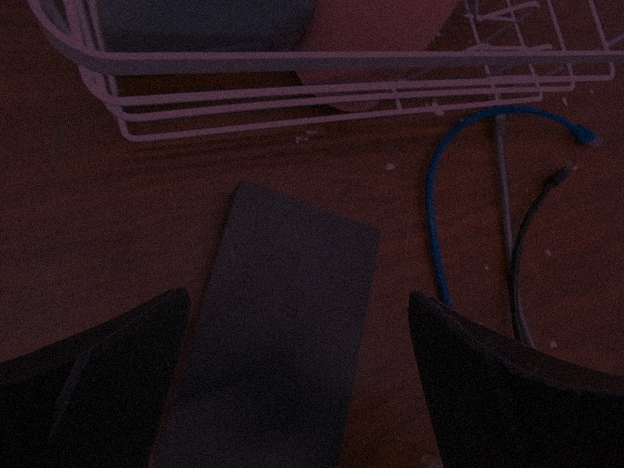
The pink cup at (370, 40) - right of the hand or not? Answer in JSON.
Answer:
{"answer": true}
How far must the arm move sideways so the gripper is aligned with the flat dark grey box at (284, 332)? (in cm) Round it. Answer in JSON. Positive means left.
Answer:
{"left_cm": 1}
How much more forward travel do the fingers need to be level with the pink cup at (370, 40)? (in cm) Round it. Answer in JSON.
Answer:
{"answer_cm": 14}
